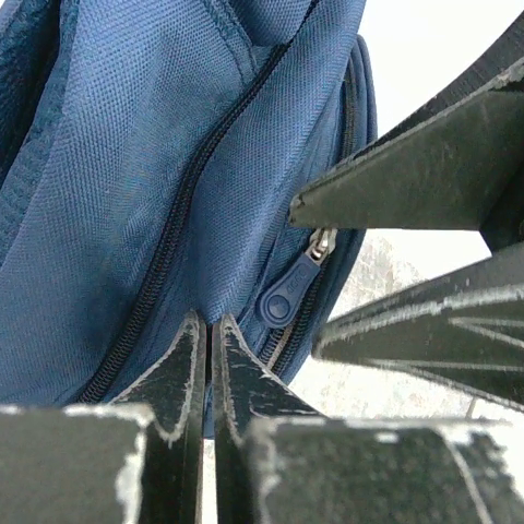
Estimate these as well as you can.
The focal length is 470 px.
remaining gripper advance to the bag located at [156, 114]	2 cm.
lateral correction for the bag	Left.
